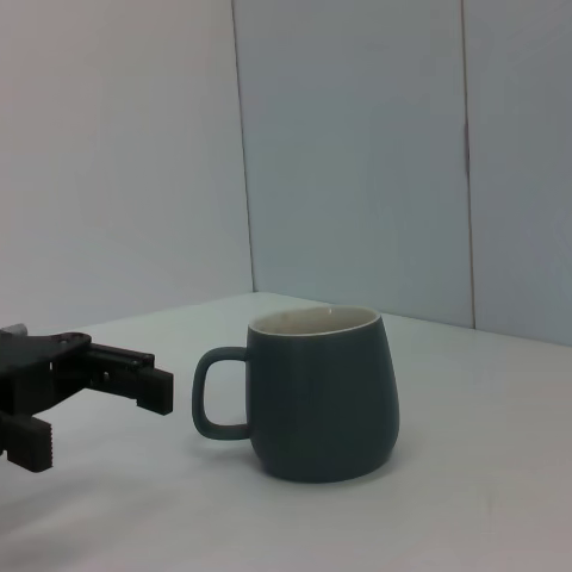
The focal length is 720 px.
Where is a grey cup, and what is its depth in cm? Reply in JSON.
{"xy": [321, 386], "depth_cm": 40.8}
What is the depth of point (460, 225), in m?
0.700
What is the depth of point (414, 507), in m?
0.378
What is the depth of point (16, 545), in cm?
37.2
